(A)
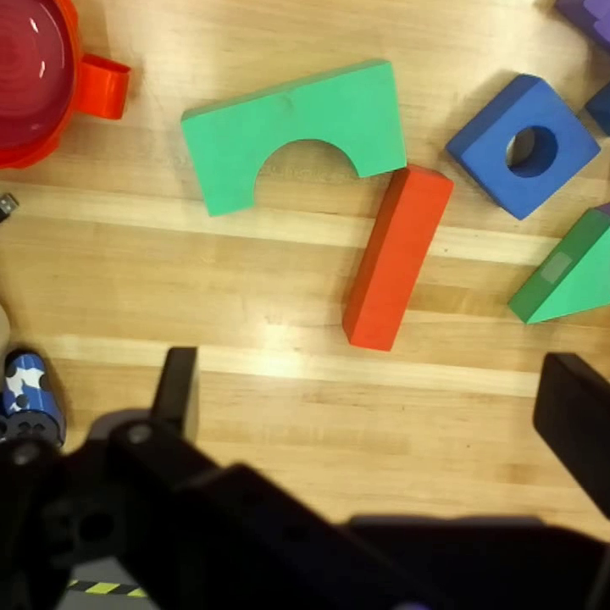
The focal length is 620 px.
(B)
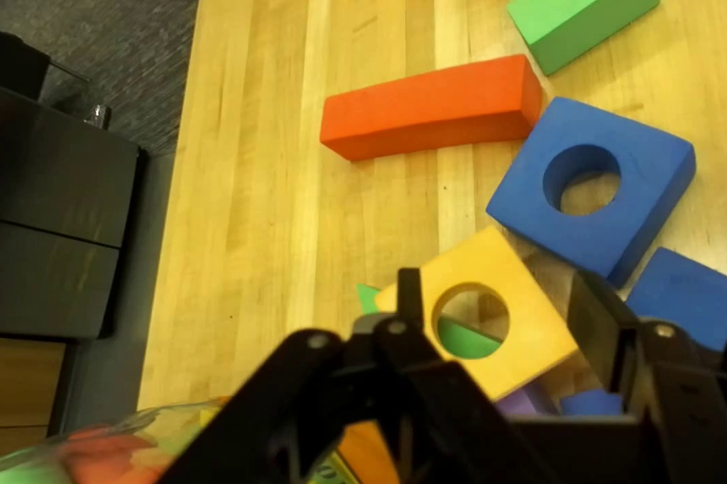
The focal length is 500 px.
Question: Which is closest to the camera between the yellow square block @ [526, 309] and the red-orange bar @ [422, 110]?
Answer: In this photo, of the yellow square block @ [526, 309] and the red-orange bar @ [422, 110], the one closer to the camera is the yellow square block.

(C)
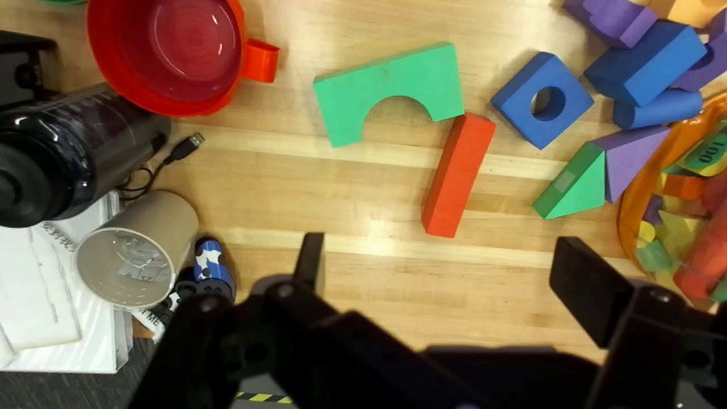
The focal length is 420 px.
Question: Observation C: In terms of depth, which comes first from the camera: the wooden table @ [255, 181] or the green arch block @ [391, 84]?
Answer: Weighing the wooden table @ [255, 181] against the green arch block @ [391, 84] for camera distance, the nearer is the green arch block.

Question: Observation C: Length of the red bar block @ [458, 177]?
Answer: The length of the red bar block @ [458, 177] is about 15.1cm.

